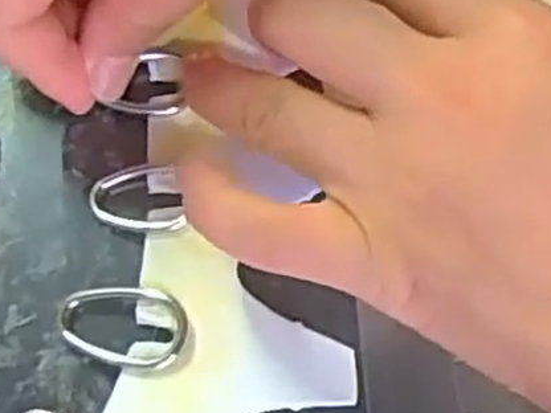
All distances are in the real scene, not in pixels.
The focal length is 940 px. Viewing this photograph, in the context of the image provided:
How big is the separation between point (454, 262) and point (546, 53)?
45 millimetres

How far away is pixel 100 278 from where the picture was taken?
0.236m

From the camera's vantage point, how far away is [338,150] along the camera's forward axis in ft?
0.655

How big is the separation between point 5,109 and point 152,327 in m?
0.073

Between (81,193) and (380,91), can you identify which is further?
(81,193)

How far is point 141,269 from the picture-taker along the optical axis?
23.5 cm

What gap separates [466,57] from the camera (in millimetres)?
191

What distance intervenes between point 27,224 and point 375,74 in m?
0.102

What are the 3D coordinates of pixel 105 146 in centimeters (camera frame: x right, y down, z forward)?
(-4.6, -1.6, 24.9)

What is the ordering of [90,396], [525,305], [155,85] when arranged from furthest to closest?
[155,85] > [90,396] > [525,305]

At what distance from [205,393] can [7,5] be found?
10.1cm

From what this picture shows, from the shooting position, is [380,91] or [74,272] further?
[74,272]

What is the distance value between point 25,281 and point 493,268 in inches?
4.70

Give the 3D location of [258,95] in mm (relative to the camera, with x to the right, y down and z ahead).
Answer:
(-4, -25, 215)

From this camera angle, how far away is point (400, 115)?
19.1 centimetres

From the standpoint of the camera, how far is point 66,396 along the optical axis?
8.95 inches

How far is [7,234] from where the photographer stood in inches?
9.46

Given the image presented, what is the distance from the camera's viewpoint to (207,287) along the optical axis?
0.231 metres

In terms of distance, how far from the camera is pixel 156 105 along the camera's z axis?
25.1 cm

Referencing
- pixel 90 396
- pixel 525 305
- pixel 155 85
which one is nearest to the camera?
pixel 525 305

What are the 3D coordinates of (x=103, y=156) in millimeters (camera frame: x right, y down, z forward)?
(-46, -13, 248)

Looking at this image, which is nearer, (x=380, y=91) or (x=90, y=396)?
(x=380, y=91)

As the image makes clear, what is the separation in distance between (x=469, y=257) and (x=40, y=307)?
0.111 meters
